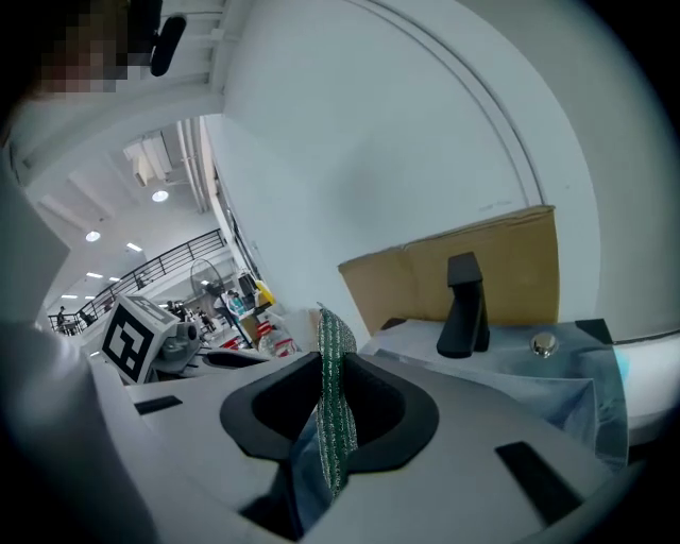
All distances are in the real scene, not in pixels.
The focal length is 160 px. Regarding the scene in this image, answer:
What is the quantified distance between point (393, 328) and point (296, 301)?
998 mm

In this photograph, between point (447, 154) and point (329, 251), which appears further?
point (329, 251)

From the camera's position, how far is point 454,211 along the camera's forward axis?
265 mm

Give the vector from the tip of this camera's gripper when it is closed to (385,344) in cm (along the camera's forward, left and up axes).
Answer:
(25.7, -12.1, -12.6)

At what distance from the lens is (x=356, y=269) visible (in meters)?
0.529

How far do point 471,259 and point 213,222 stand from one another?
634.4 cm

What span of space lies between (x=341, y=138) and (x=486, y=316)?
52.8 cm

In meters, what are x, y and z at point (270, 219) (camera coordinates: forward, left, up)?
(0.965, 0.437, 0.335)

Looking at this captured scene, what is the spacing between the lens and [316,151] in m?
0.448

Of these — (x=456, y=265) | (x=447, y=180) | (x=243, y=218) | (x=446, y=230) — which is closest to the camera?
(x=456, y=265)

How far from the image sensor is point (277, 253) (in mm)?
1121

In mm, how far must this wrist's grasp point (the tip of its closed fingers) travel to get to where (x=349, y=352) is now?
15

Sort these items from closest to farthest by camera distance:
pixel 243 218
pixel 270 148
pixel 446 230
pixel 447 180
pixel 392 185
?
pixel 447 180, pixel 446 230, pixel 392 185, pixel 270 148, pixel 243 218

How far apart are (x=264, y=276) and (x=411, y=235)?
1920mm

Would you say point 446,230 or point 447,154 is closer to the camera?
point 447,154

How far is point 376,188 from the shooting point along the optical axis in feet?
1.213

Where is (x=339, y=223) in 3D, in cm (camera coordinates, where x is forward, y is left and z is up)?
(52.4, -0.4, 16.0)

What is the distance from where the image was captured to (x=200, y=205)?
13.592ft

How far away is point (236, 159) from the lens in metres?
1.022

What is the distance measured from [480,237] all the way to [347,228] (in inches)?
14.32

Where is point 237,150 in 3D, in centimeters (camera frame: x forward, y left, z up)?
(93.7, 76.9, 92.5)

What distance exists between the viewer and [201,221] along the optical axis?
13.953ft

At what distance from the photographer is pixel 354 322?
0.725m

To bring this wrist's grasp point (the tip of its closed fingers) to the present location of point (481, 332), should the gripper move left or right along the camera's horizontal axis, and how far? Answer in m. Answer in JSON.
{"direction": "right", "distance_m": 0.241}

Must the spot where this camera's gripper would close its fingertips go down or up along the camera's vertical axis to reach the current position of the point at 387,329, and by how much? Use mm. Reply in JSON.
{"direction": "down", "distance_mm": 107}

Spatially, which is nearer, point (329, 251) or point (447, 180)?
point (447, 180)

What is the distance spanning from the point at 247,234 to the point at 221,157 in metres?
0.963
